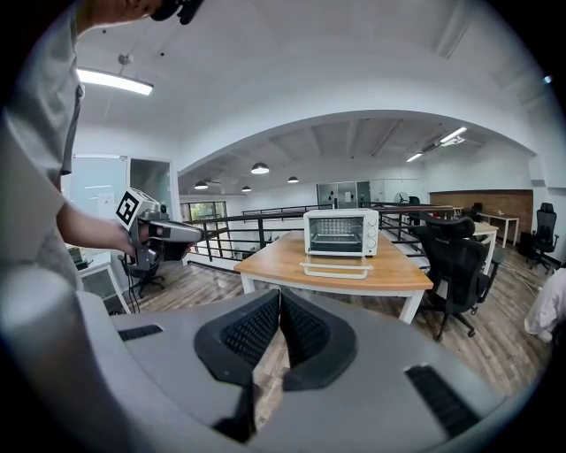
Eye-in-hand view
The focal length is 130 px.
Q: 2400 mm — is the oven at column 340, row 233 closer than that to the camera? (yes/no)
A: Yes.
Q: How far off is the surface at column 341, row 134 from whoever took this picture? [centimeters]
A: 396.5 cm.
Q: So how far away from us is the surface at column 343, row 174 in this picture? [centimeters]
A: 601.2 cm.
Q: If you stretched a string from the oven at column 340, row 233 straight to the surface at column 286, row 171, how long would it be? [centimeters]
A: 613.5 cm.
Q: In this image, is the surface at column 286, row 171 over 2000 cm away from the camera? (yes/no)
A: No.
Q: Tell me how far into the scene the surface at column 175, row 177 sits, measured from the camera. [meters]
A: 2.432 m.
